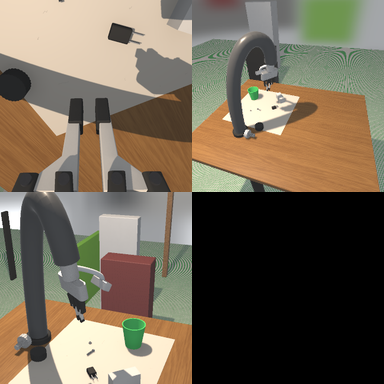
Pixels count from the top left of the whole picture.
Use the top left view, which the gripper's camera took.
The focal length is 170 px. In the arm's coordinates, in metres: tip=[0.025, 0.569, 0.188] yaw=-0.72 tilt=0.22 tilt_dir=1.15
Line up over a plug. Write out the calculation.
Plug: pixel (121, 34)
Going straight down, the gripper lands at: (96, 37)
Error right in the picture ≈ 0.037 m
Error up in the picture ≈ 0.008 m
Picture right, in the arm's axes = (cos(yaw), sin(yaw)) = (cos(-0.72), sin(-0.72)) = (0.752, -0.659)
Picture up, in the arm's axes = (-sin(yaw), cos(yaw)) = (0.659, 0.752)
Move = error right × picture right + error up × picture up = 0.037 × (0.752, -0.659) + 0.008 × (0.659, 0.752) = (0.033, -0.018) m
Goal = tip + move = (0.025, 0.569) + (0.033, -0.018) = (0.058, 0.551) m
Length of the move = √(0.033² + (-0.018)²) = 0.038 m
Lined up already (within 0.02 m)? 0.038 ≥ 0.02, so no
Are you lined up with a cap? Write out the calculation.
Cap: pixel (13, 84)
Going straight down, the gripper lands at: (96, 37)
Error right in the picture ≈ -0.137 m
Error up in the picture ≈ -0.072 m
Picture right, in the arm's axes = (cos(yaw), sin(yaw)) = (cos(-0.72), sin(-0.72)) = (0.752, -0.659)
Picture up, in the arm's axes = (-sin(yaw), cos(yaw)) = (0.659, 0.752)
Move = error right × picture right + error up × picture up = -0.137 × (0.752, -0.659) + (-0.072) × (0.659, 0.752) = (-0.150, 0.036) m
Goal = tip + move = (0.025, 0.569) + (-0.150, 0.036) = (-0.125, 0.605) m
Length of the move = √((-0.150)² + 0.036²) = 0.154 m
Lined up (within 0.02 m)? 0.154 ≥ 0.02, so no
